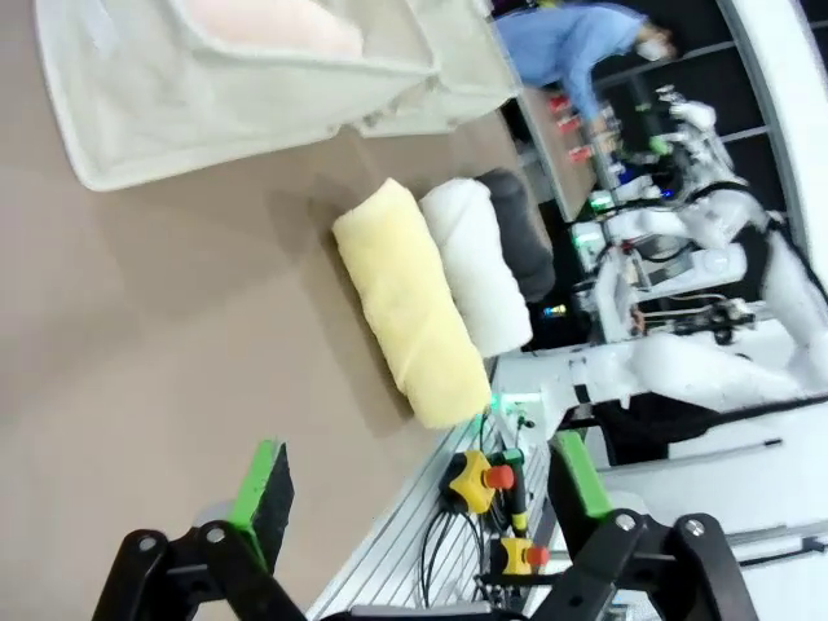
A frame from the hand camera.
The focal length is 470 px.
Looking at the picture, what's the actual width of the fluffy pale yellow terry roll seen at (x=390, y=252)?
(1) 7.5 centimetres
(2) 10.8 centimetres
1

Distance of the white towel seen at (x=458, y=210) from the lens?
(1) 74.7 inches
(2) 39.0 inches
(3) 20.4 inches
3

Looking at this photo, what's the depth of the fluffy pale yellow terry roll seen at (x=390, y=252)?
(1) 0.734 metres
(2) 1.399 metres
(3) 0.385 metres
3

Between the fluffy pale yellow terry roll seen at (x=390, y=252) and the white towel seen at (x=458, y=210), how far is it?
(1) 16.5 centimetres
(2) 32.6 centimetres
1

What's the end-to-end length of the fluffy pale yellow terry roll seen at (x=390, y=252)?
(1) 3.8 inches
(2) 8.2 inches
2

